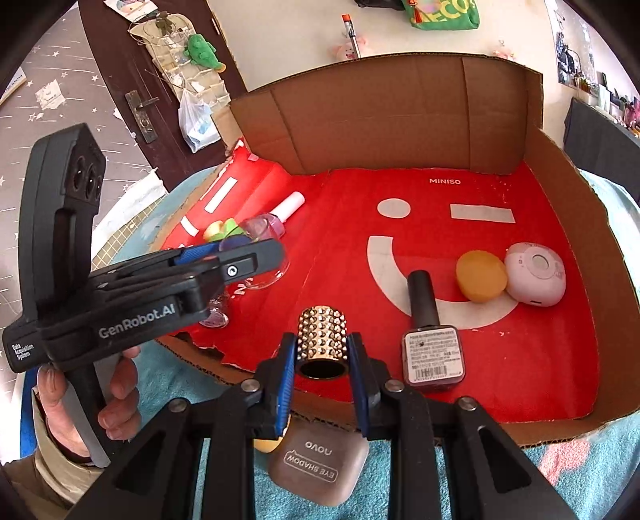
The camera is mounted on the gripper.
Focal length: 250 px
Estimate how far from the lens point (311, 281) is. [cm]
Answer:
Maybe 19.1 cm.
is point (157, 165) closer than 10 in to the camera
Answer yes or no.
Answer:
No.
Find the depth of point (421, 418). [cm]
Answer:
It's roughly 6.1 cm from the lens.
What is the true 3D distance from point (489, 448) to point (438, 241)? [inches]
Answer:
Straight line: 6.4 in.
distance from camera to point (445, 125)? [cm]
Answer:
19.4 cm.
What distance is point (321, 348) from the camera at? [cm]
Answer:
The depth is 10.5 cm.
